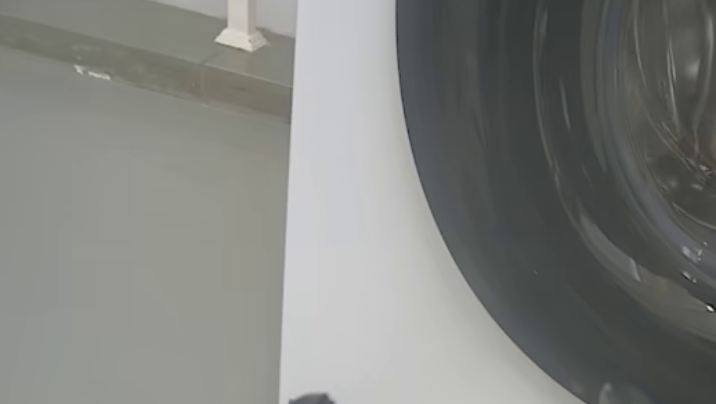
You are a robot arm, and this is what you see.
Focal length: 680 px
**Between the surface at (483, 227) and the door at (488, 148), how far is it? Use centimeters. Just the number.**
4.2

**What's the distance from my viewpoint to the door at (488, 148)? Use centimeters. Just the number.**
33.5

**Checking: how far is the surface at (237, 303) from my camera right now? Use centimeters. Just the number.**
77.1

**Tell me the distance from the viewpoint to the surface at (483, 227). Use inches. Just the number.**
13.8

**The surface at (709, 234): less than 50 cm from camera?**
Yes

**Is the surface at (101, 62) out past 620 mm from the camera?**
Yes

